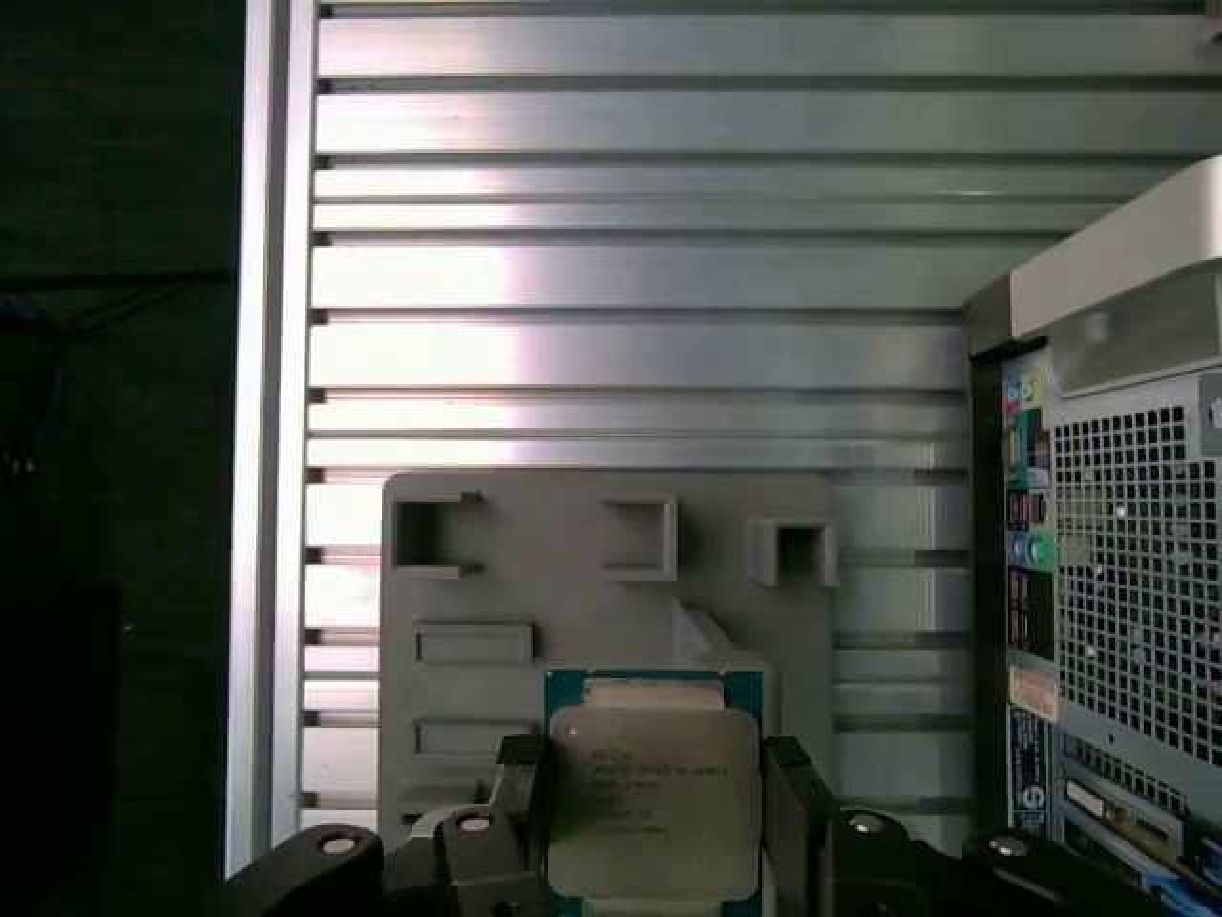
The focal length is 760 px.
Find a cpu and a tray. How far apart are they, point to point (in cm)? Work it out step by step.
Cpu: at (644, 805), depth ≈ 15.0 cm
Tray: at (575, 575), depth ≈ 36.5 cm
Difference across the image ≈ 2.7 cm
Depth difference = 36.5 - 15.0 = 21.5 cm
Total distance = √(difference across the image² + depth difference²) = √(2.7² + 21.5²) = 21.7 cm
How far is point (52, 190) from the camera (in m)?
1.242
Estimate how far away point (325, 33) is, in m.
0.387
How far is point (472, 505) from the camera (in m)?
0.369
